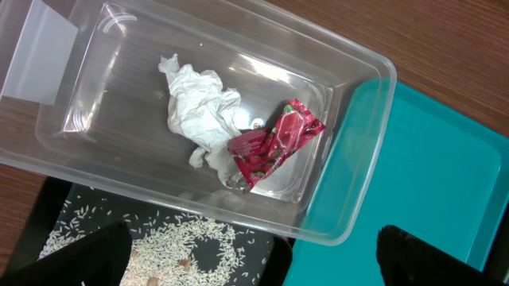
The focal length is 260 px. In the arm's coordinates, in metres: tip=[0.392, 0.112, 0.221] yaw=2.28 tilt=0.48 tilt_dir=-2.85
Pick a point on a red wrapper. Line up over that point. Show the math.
Red wrapper: pixel (262, 148)
Going straight down, the gripper lands at: (218, 170)
Offset right in the image ~ 0.049 m
Offset up in the image ~ 0.025 m
Image right, in the arm's axes = (cos(yaw), sin(yaw)) = (cos(2.28), sin(2.28)) = (-0.651, 0.759)
Image up, in the arm's axes = (-sin(yaw), cos(yaw)) = (-0.759, -0.651)
Move = offset right * image right + offset up * image up = 0.049 * (-0.651, 0.759) + 0.025 * (-0.759, -0.651) = (-0.051, 0.021) m
Target = tip + move = (0.392, 0.112) + (-0.051, 0.021) = (0.341, 0.133) m
Distance to move = sqrt((-0.051)**2 + 0.021**2) = 0.055 m
Lined up to begin with (within 0.02 m)? 0.055 >= 0.02, so no
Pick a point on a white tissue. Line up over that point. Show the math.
White tissue: pixel (202, 106)
Going straight down, the gripper lands at: (218, 170)
Offset right in the image ~ -0.018 m
Offset up in the image ~ 0.068 m
Image right, in the arm's axes = (cos(yaw), sin(yaw)) = (cos(2.28), sin(2.28)) = (-0.651, 0.759)
Image up, in the arm's axes = (-sin(yaw), cos(yaw)) = (-0.759, -0.651)
Move = offset right * image right + offset up * image up = -0.018 * (-0.651, 0.759) + 0.068 * (-0.759, -0.651) = (-0.040, -0.058) m
Target = tip + move = (0.392, 0.112) + (-0.040, -0.058) = (0.352, 0.054) m
Distance to move = sqrt((-0.040)**2 + (-0.058)**2) = 0.070 m
Lined up to begin with (within 0.02 m)? 0.070 >= 0.02, so no
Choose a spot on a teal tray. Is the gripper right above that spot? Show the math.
Teal tray: pixel (437, 195)
Going straight down, the gripper lands at: (218, 170)
Offset right in the image ~ 0.330 m
Offset up in the image ~ -0.047 m
Image right, in the arm's axes = (cos(yaw), sin(yaw)) = (cos(2.28), sin(2.28)) = (-0.651, 0.759)
Image up, in the arm's axes = (-sin(yaw), cos(yaw)) = (-0.759, -0.651)
Move = offset right * image right + offset up * image up = 0.330 * (-0.651, 0.759) + (-0.047) * (-0.759, -0.651) = (-0.179, 0.281) m
Target = tip + move = (0.392, 0.112) + (-0.179, 0.281) = (0.213, 0.393) m
Distance to move = sqrt((-0.179)**2 + 0.281**2) = 0.333 m
Lined up (within 0.02 m)? 0.333 >= 0.02, so no
